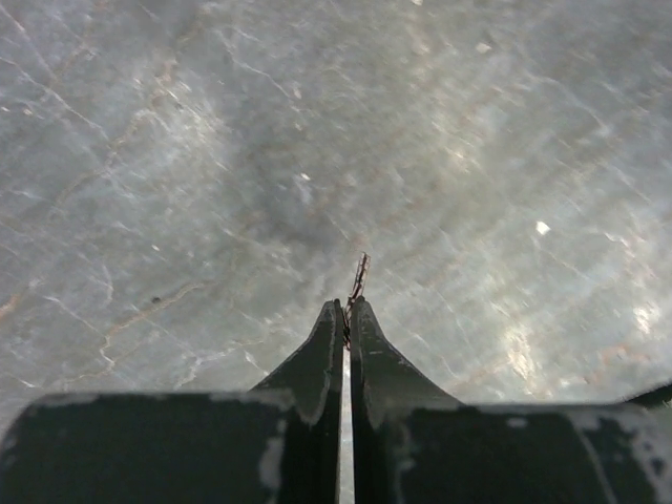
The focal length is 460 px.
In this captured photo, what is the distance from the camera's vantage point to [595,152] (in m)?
0.162

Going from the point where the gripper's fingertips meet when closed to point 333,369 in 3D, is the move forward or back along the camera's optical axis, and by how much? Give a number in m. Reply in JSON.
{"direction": "back", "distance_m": 0.059}

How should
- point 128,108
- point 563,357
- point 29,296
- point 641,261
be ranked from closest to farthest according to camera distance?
point 128,108, point 29,296, point 641,261, point 563,357

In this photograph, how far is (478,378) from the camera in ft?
0.694

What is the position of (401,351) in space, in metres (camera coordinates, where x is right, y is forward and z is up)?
(0.029, 0.198, -0.043)

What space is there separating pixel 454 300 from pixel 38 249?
0.506 feet

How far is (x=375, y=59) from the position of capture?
0.457 ft

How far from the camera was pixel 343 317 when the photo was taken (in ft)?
0.419

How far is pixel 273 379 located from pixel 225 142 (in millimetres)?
88

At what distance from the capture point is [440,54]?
140 millimetres

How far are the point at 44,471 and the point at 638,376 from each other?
0.266 metres

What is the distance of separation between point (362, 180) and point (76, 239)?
0.099m

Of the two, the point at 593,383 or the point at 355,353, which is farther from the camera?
the point at 593,383

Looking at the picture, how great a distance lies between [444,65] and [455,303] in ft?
0.309

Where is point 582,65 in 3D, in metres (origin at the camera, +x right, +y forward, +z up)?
(0.082, 0.147, 0.062)

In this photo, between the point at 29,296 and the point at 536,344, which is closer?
the point at 29,296

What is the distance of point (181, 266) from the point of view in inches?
6.52

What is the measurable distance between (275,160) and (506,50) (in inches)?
3.22

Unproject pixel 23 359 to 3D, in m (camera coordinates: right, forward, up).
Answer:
(-0.119, 0.177, -0.041)

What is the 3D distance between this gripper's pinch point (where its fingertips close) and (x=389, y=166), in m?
0.051

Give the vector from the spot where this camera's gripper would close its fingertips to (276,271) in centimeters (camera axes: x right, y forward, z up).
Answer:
(-2.6, 2.2, 1.2)

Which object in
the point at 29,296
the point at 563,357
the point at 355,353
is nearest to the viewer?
the point at 355,353

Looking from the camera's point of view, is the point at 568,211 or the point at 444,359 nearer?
the point at 568,211

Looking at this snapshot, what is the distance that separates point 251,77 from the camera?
0.138 meters

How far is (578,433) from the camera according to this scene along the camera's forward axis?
31 mm

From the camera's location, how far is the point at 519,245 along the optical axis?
0.584 ft

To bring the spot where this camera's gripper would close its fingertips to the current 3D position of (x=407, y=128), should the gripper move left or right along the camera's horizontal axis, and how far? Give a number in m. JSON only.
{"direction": "right", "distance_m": 0.020}
